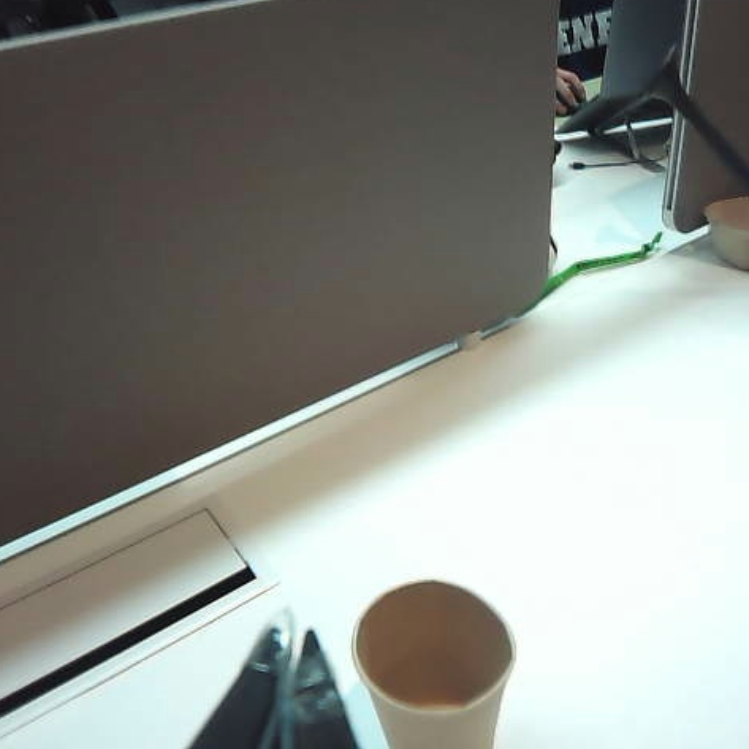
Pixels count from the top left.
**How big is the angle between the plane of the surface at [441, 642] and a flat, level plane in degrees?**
approx. 80 deg

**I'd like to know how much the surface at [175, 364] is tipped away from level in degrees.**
approx. 87 deg

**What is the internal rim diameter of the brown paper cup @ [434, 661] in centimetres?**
approx. 7cm

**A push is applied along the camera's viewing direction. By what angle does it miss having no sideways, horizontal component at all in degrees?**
approx. 57 deg

